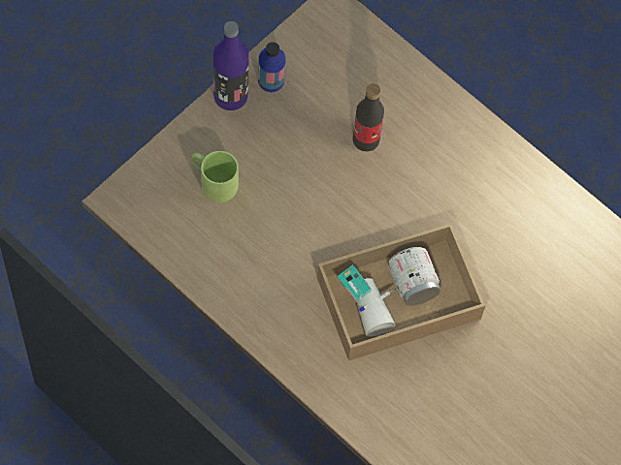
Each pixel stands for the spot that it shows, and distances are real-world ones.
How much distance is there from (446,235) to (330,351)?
36.0cm

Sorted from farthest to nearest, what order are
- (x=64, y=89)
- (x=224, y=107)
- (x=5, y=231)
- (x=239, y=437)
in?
(x=64, y=89) > (x=239, y=437) > (x=224, y=107) > (x=5, y=231)

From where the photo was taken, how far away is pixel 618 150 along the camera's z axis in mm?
5275

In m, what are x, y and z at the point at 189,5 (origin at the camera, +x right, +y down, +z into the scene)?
(-0.326, -0.615, 5.405)

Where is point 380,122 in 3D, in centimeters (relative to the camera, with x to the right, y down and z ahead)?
(15.1, -23.7, 430.2)

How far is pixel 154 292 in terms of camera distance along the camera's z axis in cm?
505.8

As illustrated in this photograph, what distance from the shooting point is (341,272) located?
4.279 metres

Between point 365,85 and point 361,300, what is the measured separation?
545 mm

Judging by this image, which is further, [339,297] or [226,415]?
[226,415]

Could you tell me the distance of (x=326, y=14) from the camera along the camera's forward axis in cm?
454.4

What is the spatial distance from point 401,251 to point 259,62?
1.749 feet

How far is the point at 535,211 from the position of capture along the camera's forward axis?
4.360 metres

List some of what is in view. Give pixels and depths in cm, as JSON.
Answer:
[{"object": "box", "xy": [354, 283], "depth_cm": 417.7}, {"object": "jar", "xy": [414, 276], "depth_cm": 418.7}]

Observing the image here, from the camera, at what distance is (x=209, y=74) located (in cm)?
532.1

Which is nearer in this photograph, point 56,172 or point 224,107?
point 224,107

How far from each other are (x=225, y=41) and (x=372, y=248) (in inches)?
21.06

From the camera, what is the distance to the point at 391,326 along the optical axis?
4.211m

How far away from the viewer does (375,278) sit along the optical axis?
427.7 cm
